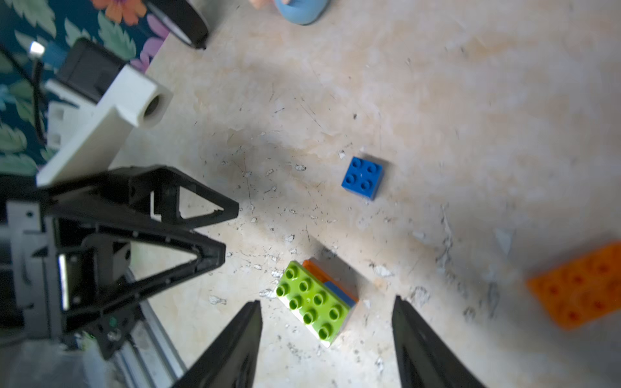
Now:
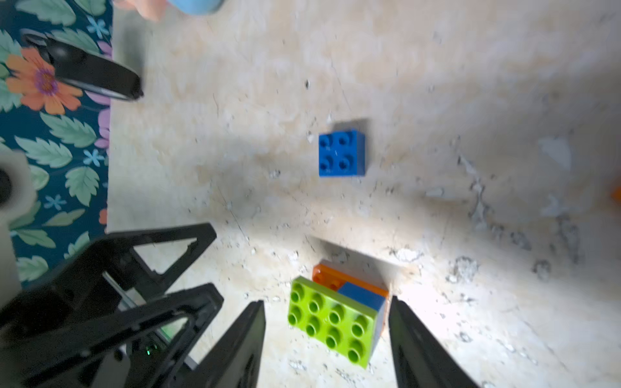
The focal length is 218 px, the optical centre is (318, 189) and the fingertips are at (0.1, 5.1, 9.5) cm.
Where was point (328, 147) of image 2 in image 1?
[357, 168]
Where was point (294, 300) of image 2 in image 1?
[288, 277]
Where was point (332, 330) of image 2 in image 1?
[311, 309]
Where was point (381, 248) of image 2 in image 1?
[364, 258]
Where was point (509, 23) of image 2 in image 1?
[502, 149]
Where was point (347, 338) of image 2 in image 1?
[322, 319]
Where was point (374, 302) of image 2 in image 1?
[346, 298]
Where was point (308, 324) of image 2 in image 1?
[292, 298]
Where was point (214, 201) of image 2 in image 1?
[235, 164]
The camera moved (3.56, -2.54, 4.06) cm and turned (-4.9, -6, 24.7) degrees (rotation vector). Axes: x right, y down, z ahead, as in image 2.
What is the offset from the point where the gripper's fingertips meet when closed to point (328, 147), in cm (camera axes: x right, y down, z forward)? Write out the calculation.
Match in image 1: (357, 168)
Lens distortion: small
Corrected for the turn = (357, 168) rotated by (4.9, 6, -24.7) degrees = (364, 129)
Parallax in x = 364 − 328 = 36 px
Pixels from centre = 364 − 318 = 46 px
Depth = (focal length × move right − pixels from centre × move ahead) ÷ parallax = (218 × 3.56 − 46 × 4.06) ÷ 36 = (776.08 − 186.76) ÷ 36 = 589.32 ÷ 36 = 16.4 cm
Right of the camera ≈ 0.7 cm
Down from the camera ≈ -2.9 cm
Offset = (right, down, depth) − fingertips = (0.7, -2.9, 16.4) − (0.1, 5.1, 9.5) = (0.6, -8.0, 6.9) cm
Between the fingers? no
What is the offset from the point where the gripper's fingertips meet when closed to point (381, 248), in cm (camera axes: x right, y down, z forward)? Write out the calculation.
Match in image 1: (364, 258)
Lens distortion: small
Corrected for the turn = (364, 258) rotated by (4.9, 6, -24.7) degrees = (408, 210)
Parallax in y = 210 − 248 = -38 px
Pixels from centre = 210 − 189 = 21 px
Depth = (focal length × move down − pixels from centre × move ahead) ÷ parallax = (218 × (-2.54) − 21 × 4.06) ÷ (-38) = (-553.72 − 85.26) ÷ (-38) = -638.98 ÷ (-38) = 16.8 cm
Right of the camera ≈ 4.8 cm
Down from the camera ≈ 4.2 cm
Offset = (right, down, depth) − fingertips = (4.8, 4.2, 16.8) − (0.1, 5.1, 9.5) = (4.7, -0.9, 7.3) cm
Between the fingers? no
